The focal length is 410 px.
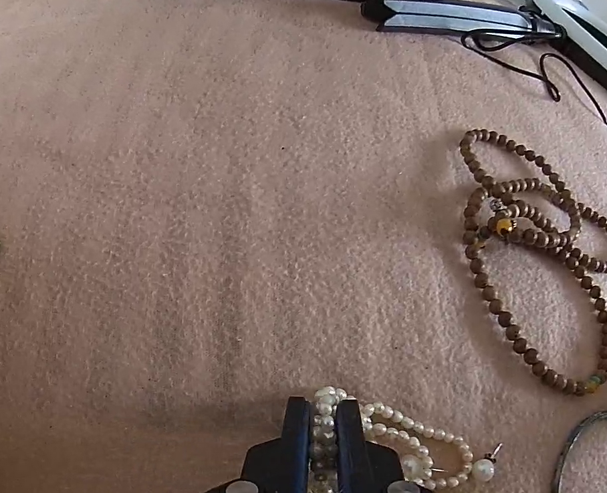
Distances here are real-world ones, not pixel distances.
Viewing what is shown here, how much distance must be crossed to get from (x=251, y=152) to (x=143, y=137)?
0.050 m

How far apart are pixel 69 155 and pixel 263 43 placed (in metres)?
0.126

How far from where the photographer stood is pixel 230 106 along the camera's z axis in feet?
0.619

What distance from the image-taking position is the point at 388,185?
179mm

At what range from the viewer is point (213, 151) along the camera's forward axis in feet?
0.568

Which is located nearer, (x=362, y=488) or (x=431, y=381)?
(x=362, y=488)

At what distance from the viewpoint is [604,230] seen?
0.201 metres

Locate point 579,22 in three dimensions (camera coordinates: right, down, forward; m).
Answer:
(0.373, -0.333, 0.417)

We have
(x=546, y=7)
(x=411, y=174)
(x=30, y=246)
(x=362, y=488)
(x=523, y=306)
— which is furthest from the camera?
(x=546, y=7)

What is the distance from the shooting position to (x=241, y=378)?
12.8cm

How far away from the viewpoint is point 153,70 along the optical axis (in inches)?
7.72

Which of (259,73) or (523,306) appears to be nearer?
(523,306)

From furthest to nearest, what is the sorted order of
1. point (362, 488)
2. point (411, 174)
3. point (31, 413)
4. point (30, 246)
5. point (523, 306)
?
point (411, 174) → point (523, 306) → point (30, 246) → point (31, 413) → point (362, 488)

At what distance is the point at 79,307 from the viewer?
0.130 m

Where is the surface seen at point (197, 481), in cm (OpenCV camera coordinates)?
(-3.4, 7.1, 10.9)

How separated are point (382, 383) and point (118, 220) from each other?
0.116m

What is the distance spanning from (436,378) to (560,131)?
0.698 ft

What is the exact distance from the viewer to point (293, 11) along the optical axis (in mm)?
247

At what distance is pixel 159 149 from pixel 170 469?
12.8cm

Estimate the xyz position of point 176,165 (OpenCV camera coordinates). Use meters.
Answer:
(-0.053, -0.035, 0.167)

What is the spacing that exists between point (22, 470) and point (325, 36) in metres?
0.268

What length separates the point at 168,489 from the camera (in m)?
0.106

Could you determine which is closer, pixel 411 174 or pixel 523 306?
pixel 523 306
